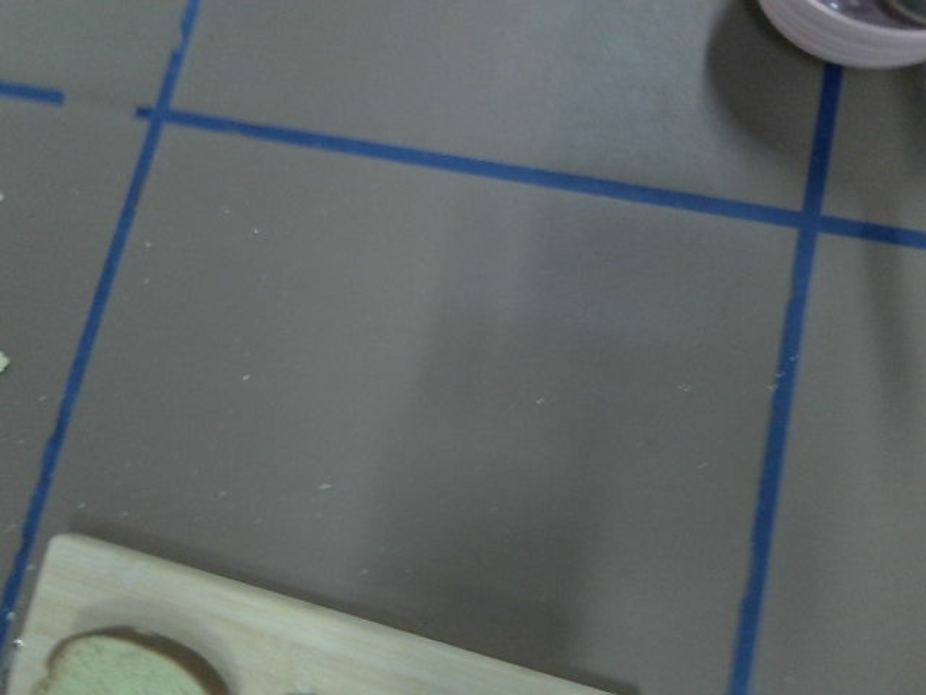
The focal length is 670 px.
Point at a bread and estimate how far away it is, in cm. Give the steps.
Position in the image: (117, 662)
Endpoints: (49, 662), (206, 662)
Span in the image = 206 - 49 = 157 px
Actual span ~ 8.4 cm
Distance = focal length * actual span / span in the image = 670 * 8.4 / 157 = 35.8 cm
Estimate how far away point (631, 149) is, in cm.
38.6
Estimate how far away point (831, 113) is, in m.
0.37
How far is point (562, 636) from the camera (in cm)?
34.7
